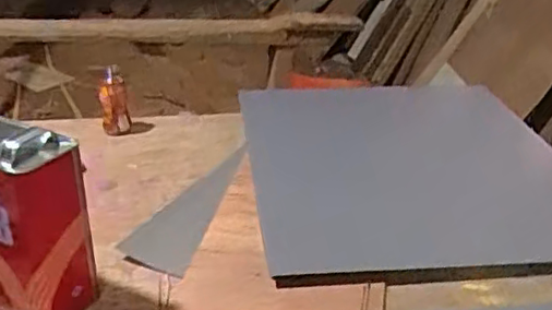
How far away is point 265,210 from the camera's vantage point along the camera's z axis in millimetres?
1872

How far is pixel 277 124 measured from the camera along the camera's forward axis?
1.766 metres

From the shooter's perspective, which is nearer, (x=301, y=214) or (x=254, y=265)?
(x=254, y=265)

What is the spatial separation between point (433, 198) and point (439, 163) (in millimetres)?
114

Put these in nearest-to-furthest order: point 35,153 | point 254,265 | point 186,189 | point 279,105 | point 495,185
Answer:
point 35,153
point 254,265
point 186,189
point 279,105
point 495,185

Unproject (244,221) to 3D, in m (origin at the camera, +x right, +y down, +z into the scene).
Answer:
(-0.051, 0.109, 1.117)

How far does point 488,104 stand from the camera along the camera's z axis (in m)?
1.857

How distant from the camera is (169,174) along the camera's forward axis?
1.344m

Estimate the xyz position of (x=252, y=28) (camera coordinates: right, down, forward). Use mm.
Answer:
(-93, -500, 2707)

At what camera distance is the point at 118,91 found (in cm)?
150.1

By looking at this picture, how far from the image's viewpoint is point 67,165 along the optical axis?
0.816m

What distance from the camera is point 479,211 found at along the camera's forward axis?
6.336 feet

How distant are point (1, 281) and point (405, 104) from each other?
117.3 cm

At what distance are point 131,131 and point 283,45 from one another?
1418mm

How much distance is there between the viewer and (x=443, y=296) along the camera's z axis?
97.3 cm

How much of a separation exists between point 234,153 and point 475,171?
2.695 ft

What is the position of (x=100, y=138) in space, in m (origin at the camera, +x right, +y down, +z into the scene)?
(-0.391, -0.038, 1.511)

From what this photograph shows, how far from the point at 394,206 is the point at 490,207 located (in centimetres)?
27.0

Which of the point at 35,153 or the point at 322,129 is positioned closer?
the point at 35,153

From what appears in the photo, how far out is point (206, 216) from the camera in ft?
3.687

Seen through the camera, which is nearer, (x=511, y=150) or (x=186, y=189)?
(x=186, y=189)

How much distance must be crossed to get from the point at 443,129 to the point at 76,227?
122.8cm

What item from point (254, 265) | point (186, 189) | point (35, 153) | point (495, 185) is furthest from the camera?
point (495, 185)
